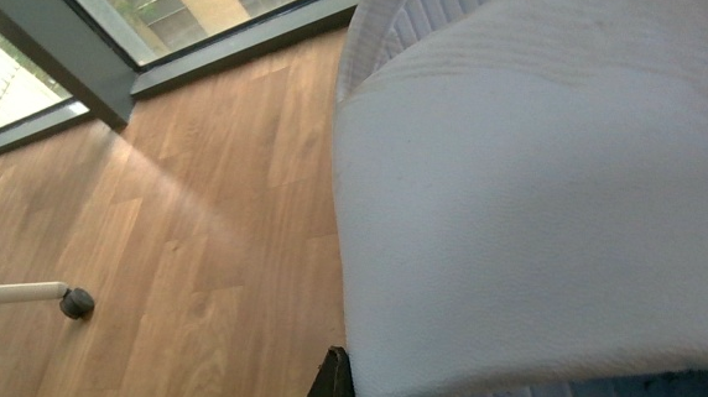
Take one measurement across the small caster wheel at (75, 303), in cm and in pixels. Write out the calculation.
Actual size ≈ 6.0 cm
Edges: (65, 293), (87, 314)
Size in pixels = √((87 - 65)² + (314 - 293)²) = 30 px
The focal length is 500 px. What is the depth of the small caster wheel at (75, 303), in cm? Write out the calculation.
Distance from the camera = focal length · actual size / size in pixels = 500 · 6.0 / 30 = 100.0 cm
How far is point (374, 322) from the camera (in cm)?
8.1
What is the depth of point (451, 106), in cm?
8.7
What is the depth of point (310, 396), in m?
0.079
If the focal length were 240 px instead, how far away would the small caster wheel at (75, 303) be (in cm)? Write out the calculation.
Distance from the camera = focal length · actual size / size in pixels = 240 · 6.0 / 30 = 48.0 cm
